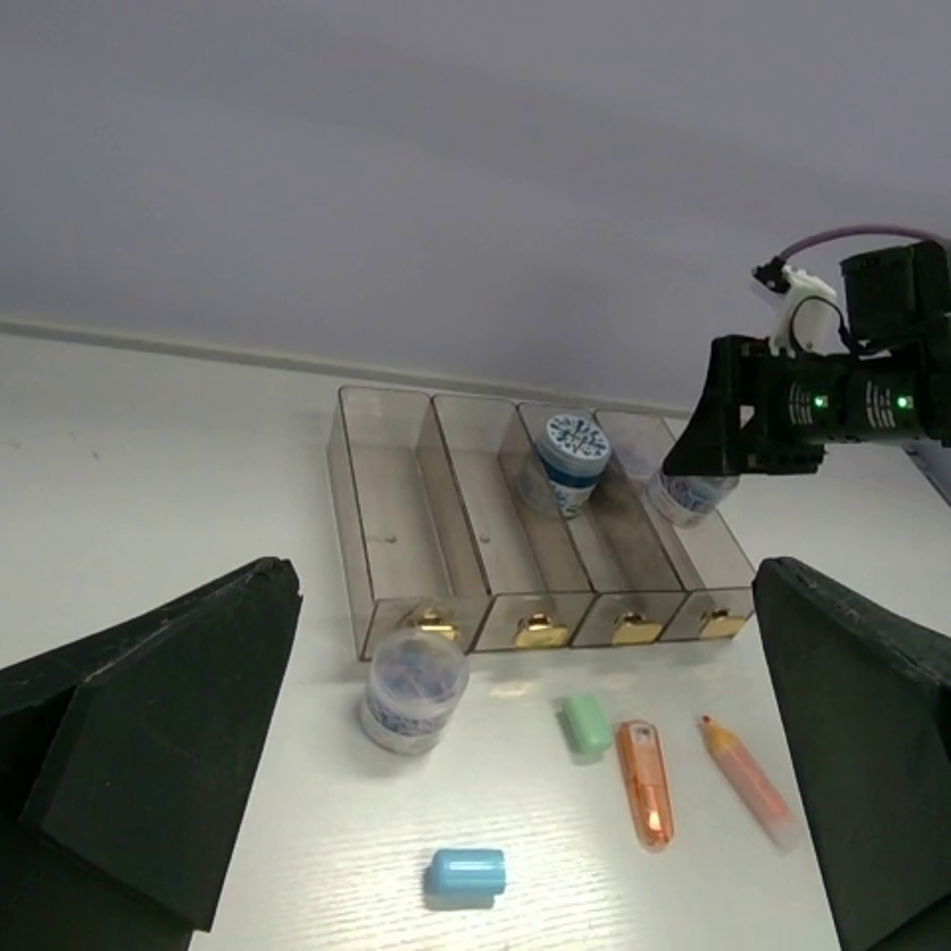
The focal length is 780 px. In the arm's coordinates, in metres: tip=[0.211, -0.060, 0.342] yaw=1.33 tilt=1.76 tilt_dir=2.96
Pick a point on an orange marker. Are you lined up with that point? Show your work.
Orange marker: pixel (638, 738)
Where the gripper would land if lowered vertically: below the image
Gap right in the image ≈ 0.176 m
Gap up in the image ≈ 0.194 m
Image right, in the arm's axes = (cos(yaw), sin(yaw)) = (cos(1.33), sin(1.33)) = (0.238, 0.971)
Image up, in the arm's axes = (-sin(yaw), cos(yaw)) = (-0.971, 0.238)
Move = gap right * image right + gap up * image up = 0.176 * (0.238, 0.971) + 0.194 * (-0.971, 0.238) = (-0.146, 0.217) m
Goal = tip + move = (0.211, -0.060) + (-0.146, 0.217) = (0.065, 0.157) m
Distance to move = sqrt((-0.146)^2 + 0.217^2) = 0.262 m
Lined up (within 0.02 m)? 0.262 >= 0.02, so no
